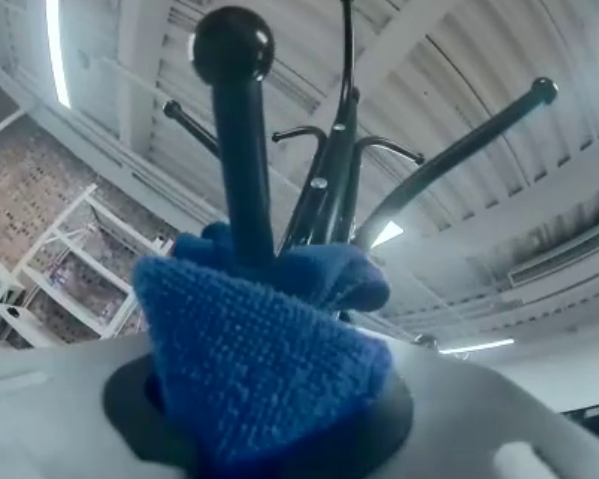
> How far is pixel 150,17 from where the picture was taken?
approx. 0.92 m
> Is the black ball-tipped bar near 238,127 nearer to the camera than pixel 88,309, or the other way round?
the black ball-tipped bar near 238,127
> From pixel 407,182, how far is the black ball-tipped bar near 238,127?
approx. 0.13 m
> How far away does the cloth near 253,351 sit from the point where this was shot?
approx. 0.06 m
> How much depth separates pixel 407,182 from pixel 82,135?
approx. 1.85 m
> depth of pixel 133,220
approx. 2.24 m
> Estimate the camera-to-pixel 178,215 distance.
approx. 2.58 m
